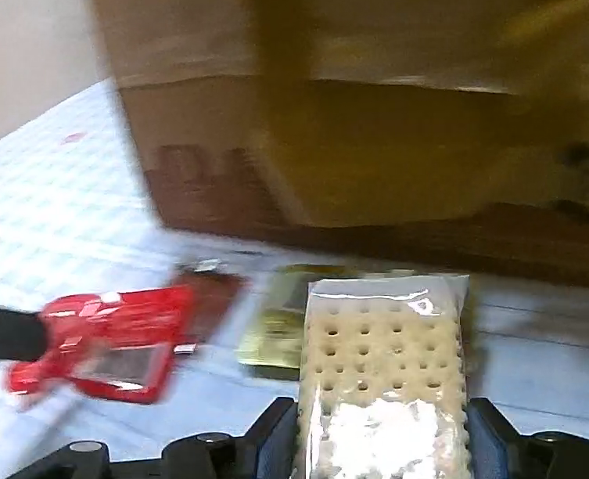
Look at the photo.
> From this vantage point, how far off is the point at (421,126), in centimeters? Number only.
22.3
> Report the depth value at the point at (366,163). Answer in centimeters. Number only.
23.0
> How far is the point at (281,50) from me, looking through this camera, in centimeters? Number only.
23.4
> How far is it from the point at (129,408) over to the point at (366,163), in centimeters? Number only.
13.4
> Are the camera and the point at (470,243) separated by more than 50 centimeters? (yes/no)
no
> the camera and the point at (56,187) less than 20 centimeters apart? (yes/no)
no
